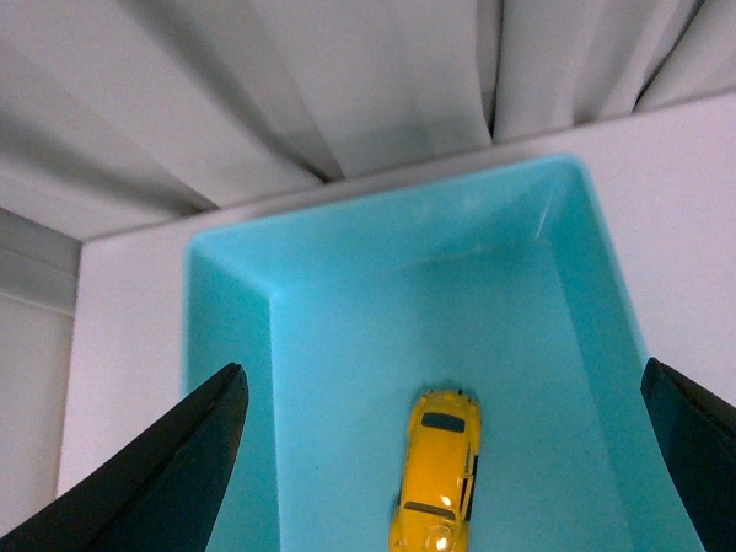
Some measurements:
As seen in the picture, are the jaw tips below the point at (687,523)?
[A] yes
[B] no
B

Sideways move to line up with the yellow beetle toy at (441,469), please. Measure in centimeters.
2.0 cm right

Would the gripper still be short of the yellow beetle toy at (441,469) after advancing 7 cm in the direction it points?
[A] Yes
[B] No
A

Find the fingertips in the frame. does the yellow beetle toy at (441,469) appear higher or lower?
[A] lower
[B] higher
A

